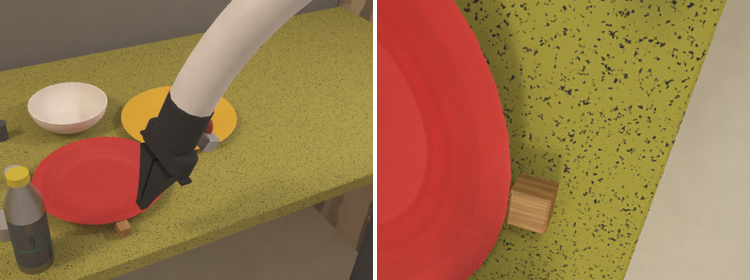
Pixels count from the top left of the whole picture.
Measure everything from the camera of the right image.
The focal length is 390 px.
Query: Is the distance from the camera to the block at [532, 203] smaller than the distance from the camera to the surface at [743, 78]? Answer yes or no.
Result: Yes.
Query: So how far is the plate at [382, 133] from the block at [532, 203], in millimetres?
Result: 90 millimetres.
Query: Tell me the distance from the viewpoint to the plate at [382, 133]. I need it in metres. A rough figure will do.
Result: 0.20 metres.
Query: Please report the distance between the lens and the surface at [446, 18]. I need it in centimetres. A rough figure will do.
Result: 16 centimetres.
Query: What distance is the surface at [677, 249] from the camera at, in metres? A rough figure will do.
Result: 1.16 metres.
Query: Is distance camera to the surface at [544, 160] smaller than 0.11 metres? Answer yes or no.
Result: No.
